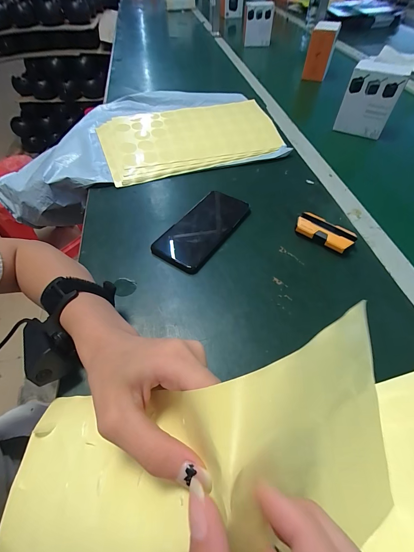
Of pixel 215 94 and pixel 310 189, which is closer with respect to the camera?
pixel 310 189

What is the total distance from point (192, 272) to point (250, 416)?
0.735ft

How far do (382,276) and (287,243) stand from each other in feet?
0.419

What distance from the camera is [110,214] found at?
39.0 centimetres

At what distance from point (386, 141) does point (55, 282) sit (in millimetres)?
682

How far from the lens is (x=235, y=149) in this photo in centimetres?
48.7

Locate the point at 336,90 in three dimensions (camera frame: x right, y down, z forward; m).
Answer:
(0.432, -0.618, 0.858)

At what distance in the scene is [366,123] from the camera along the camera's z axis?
1.805 feet

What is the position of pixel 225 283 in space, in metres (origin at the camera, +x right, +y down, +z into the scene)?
(0.023, 0.010, 0.313)

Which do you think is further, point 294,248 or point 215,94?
point 215,94

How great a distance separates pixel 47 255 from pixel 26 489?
0.219 metres

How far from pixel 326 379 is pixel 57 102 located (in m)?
2.293

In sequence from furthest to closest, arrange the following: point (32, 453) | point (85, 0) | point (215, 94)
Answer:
point (85, 0) > point (215, 94) > point (32, 453)

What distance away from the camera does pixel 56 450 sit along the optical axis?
188 mm

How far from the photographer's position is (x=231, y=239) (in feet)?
1.180

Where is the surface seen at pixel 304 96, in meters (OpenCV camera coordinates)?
(0.334, -0.612, 0.878)

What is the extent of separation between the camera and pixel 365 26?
45.70 inches

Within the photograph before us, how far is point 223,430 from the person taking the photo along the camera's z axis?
0.373ft

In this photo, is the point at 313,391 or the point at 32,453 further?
the point at 32,453

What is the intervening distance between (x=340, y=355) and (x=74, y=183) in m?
0.464

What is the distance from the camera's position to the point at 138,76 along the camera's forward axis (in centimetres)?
83.1

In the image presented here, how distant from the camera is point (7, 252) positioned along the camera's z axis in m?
0.282

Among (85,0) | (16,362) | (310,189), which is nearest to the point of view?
(310,189)
